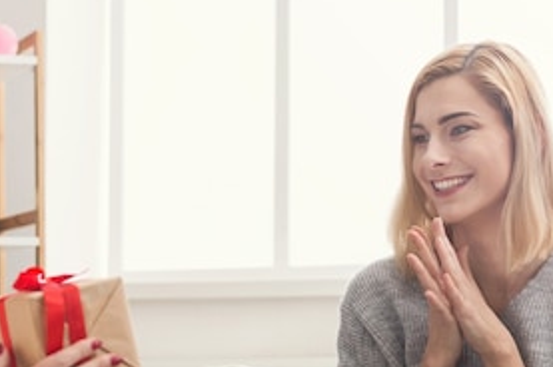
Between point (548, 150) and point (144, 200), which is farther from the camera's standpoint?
point (144, 200)

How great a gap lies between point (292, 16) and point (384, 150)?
451mm

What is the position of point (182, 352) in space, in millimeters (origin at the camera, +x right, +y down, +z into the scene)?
(-245, 440, 4135)

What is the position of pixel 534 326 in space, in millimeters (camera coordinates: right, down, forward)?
(382, 212, 2358)

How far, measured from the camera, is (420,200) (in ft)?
8.36

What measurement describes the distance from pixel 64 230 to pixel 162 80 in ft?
1.65

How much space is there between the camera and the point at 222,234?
4365 mm

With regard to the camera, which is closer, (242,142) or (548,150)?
(548,150)

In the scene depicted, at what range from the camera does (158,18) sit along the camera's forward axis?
448 centimetres

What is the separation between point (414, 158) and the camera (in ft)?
8.32

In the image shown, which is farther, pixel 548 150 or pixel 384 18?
pixel 384 18

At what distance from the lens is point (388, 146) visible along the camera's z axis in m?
4.27

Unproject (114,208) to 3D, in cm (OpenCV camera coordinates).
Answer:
(-45, 7, 442)

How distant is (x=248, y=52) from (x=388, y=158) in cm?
49

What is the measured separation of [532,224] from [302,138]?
1.94m

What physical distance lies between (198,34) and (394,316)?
211 centimetres

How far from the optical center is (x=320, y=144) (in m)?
4.32

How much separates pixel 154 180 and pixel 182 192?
0.09 metres

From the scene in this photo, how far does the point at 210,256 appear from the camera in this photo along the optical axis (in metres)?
4.36

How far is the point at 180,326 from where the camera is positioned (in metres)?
4.16

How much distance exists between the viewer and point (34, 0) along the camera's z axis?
14.4 feet
